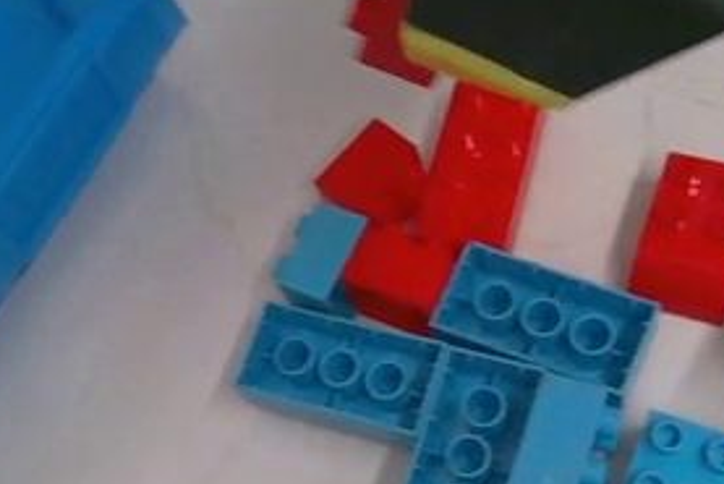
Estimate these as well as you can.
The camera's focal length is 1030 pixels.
Please say whether the blue brick @ (505,304) is narrow enough for gripper fingers that open to 3 inches.
Answer: Yes
Say right or left: which way should the blue brick @ (505,304) move to be centred horizontally in this photo?
Answer: Left
